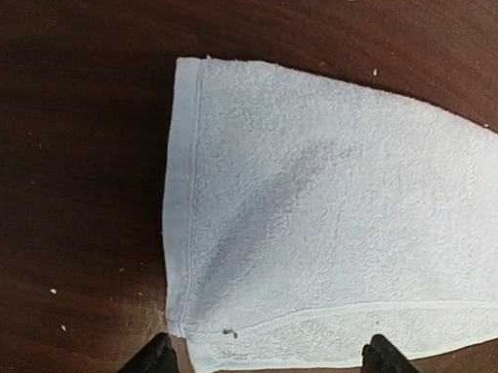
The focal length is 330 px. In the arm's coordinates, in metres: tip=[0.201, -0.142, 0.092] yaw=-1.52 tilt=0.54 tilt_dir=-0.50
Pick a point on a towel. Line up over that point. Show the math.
Towel: pixel (339, 213)
Where the gripper would land: (226, 288)
Error right in the picture ≈ 0.066 m
Error up in the picture ≈ 0.039 m
Picture right, in the arm's axes = (cos(yaw), sin(yaw)) = (cos(-1.52), sin(-1.52)) = (0.051, -0.999)
Picture up, in the arm's axes = (-sin(yaw), cos(yaw)) = (0.999, 0.051)
Move = error right × picture right + error up × picture up = 0.066 × (0.051, -0.999) + 0.039 × (0.999, 0.051) = (0.042, -0.064) m
Goal = tip + move = (0.201, -0.142) + (0.042, -0.064) = (0.243, -0.206) m
Distance to move = √(0.042² + (-0.064)²) = 0.077 m
Lined up before moving (within 0.02 m)? 0.077 ≥ 0.02, so no
